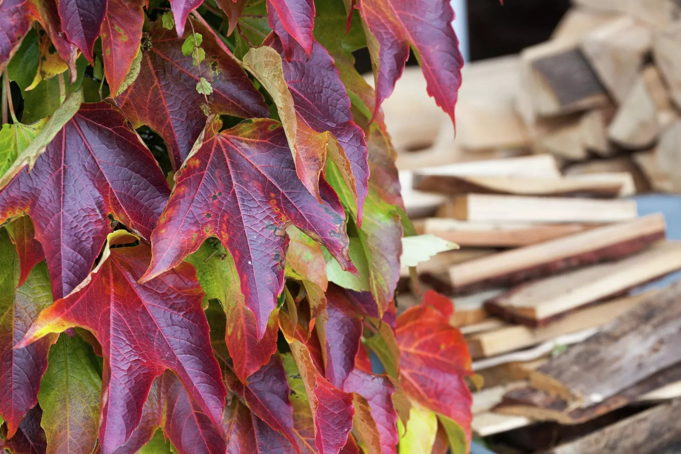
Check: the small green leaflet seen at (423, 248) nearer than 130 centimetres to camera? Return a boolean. True
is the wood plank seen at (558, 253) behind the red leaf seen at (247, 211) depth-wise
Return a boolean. True
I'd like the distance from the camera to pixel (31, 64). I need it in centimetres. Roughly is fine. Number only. 51
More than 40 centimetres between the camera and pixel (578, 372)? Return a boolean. True
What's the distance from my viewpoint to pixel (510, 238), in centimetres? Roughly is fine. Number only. 127
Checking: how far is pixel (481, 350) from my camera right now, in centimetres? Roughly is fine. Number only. 113
